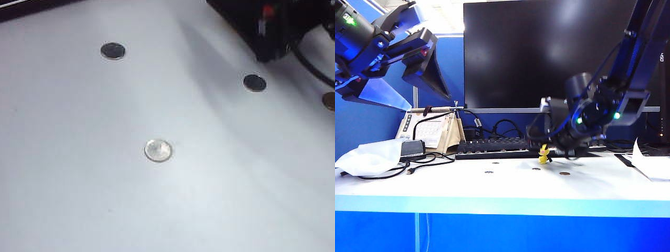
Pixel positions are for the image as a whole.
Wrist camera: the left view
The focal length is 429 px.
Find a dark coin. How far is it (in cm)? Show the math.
Pixel: (254, 83)
Endpoints: (242, 83), (266, 83)
Size in the image = 266 - 242 = 24 px
Actual size ≈ 1.9 cm
Distance = focal length * actual size / size in the image = 429 * 1.9 / 24 = 34.0 cm
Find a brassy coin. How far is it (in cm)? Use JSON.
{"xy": [334, 102], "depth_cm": 34.4}
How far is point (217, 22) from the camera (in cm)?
37.7
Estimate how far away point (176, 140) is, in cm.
30.2
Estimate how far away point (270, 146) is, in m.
0.310
